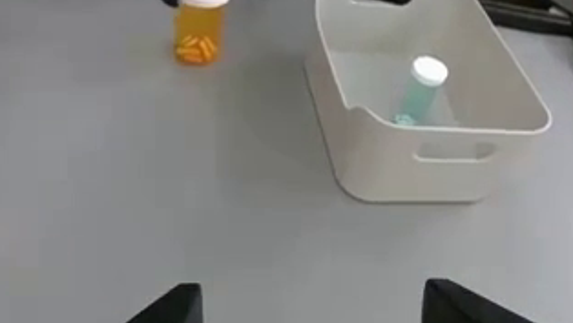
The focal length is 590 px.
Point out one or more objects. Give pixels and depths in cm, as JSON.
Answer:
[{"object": "orange bottle", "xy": [203, 17], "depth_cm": 47.8}]

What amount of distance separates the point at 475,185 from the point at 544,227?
0.237ft

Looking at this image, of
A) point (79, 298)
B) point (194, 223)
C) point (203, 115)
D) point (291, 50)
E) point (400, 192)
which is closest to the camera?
point (79, 298)

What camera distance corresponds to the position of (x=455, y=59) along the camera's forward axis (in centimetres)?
53.1

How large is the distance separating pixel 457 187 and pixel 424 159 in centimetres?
4.7

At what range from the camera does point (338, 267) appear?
0.39 m

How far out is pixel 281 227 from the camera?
0.41 meters

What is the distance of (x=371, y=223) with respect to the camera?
16.69 inches

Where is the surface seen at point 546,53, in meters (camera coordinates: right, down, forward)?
(0.270, -0.111, 0.634)

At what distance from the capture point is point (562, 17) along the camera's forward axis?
0.66 metres

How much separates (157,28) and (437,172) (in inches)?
11.07

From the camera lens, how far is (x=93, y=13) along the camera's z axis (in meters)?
0.53

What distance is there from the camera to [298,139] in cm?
47.0

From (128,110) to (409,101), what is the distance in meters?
0.22

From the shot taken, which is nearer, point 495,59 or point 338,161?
point 338,161

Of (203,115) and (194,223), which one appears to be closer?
(194,223)

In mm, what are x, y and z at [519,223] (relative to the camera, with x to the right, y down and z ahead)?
(177, 48, 453)

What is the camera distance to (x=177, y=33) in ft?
1.61
